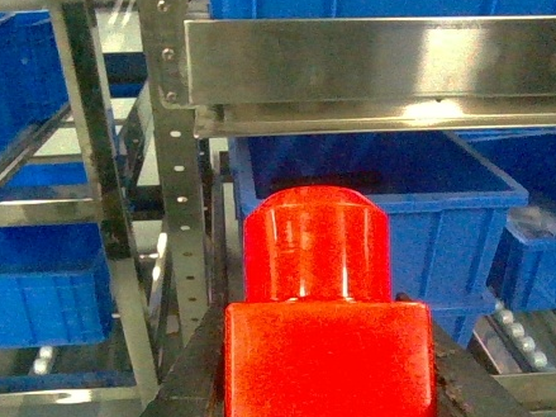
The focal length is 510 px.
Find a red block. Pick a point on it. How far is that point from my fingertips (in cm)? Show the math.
Where the fingertips would meet: at (291, 354), depth ~ 10.1 cm
Red block: at (327, 366), depth ~ 7.5 cm
Forward = object depth - fingertip depth = 7.5 - 10.1 = -2.6 cm
Right of the fingertips ~ 0.3 cm
Down from the fingertips ~ -0.4 cm
Straight-line distance = sqrt(forward**2 + right**2 + down**2) = sqrt((-2.6)**2 + 0.3**2 + (-0.4)**2) = 2.6 cm
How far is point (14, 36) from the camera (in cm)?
79.9
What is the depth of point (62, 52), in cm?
54.0
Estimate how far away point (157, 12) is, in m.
0.537
